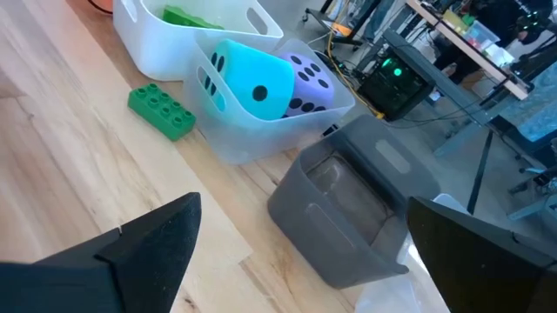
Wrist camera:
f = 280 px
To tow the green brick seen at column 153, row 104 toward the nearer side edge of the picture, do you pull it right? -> No
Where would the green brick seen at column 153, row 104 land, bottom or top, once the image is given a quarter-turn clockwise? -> Top
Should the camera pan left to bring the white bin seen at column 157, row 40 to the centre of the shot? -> Yes
